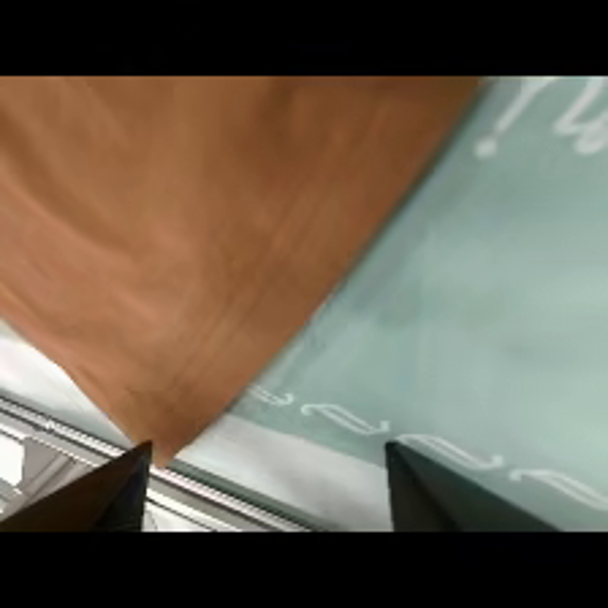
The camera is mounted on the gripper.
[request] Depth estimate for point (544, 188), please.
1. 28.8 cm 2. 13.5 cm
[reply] 2.
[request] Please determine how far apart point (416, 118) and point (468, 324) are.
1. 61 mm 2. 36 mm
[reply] 1.
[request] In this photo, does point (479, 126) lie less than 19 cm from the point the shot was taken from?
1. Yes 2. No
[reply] 1.
